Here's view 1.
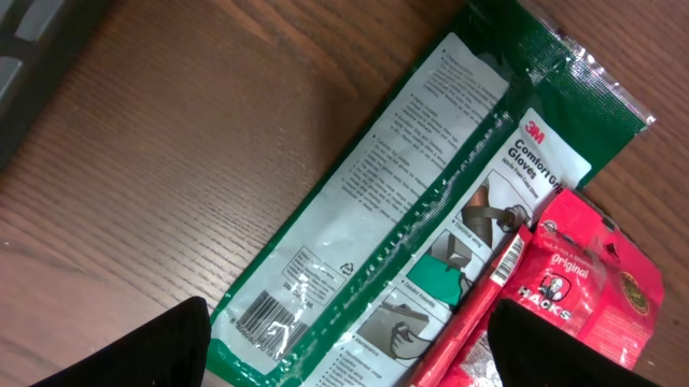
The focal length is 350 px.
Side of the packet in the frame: right.
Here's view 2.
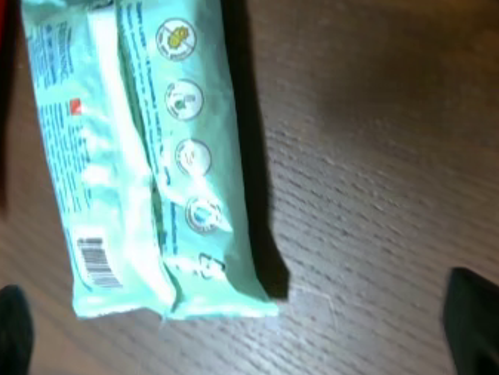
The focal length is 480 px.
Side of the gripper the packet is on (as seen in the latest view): left
